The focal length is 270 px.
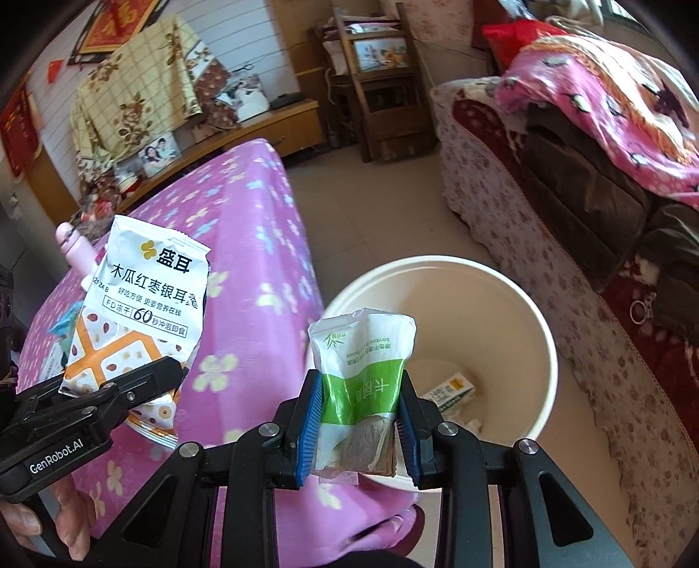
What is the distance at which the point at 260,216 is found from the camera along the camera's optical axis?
331 millimetres

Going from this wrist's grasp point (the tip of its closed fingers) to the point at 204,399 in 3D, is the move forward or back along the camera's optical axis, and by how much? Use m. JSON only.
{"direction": "forward", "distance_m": 0.050}

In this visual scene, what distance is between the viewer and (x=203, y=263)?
159 mm

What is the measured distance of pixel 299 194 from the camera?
1.22 meters

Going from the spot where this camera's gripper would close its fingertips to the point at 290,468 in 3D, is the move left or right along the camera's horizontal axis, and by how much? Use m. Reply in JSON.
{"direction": "left", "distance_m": 0.019}

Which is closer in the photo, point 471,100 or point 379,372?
point 379,372

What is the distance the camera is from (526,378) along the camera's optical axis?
26.0cm

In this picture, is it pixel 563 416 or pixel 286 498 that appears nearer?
pixel 286 498

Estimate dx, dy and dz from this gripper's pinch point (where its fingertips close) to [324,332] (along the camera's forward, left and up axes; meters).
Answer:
(0.001, 0.014, 0.026)

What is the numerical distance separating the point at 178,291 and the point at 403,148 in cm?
137.2

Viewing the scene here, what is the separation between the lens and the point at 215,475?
0.204ft

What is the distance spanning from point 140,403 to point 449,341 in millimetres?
421

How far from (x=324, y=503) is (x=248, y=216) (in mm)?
337

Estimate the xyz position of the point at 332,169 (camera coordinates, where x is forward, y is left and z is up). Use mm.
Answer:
(1330, 109, 767)

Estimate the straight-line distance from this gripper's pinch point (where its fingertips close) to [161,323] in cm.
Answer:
11.9

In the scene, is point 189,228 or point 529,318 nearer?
point 529,318

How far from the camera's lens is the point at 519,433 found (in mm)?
206

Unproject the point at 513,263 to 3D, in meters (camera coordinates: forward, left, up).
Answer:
(0.609, -0.425, 0.123)

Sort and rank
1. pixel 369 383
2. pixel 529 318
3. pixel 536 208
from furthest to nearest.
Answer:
pixel 536 208 → pixel 529 318 → pixel 369 383

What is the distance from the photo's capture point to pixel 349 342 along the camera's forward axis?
0.410 feet

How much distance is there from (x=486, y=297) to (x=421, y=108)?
126.1 cm

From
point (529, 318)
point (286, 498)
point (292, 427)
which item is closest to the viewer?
point (292, 427)

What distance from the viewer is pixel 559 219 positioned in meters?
0.32

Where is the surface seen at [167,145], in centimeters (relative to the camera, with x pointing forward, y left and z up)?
(108.4, 109.2, 97.4)

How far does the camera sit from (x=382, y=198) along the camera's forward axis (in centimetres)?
105.2

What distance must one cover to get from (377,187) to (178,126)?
48.68 inches

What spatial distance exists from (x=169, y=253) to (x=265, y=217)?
217 millimetres
